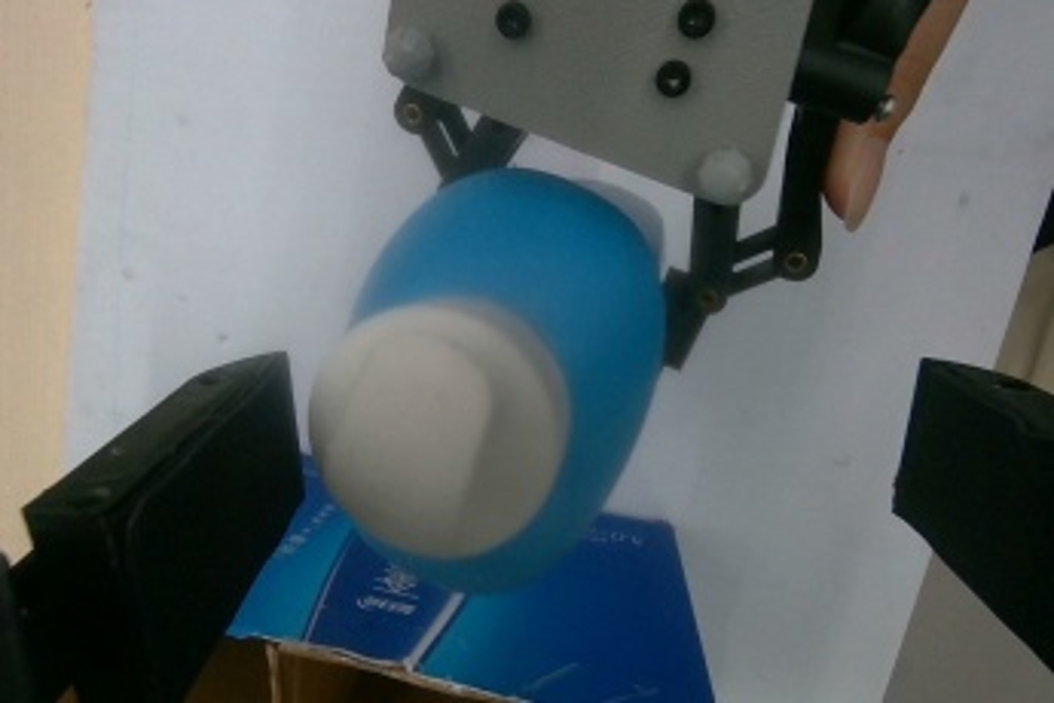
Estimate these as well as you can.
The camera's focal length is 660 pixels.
1. distance from camera to the blue cardboard box at (585, 637) (mm)? Roughly is fine.
about 259 mm
2. Depth to the white cap at (441, 395), please. (Unit: mm) Roughly is fine.
about 77 mm
3. Compared to 48 mm, is the white cap at (441, 395) wider? Write 1 for yes and 0 for no.
0
4. Can you tell how far the blue bottle at (490, 374) is from the camera (mm)? Roughly is fine.
about 76 mm
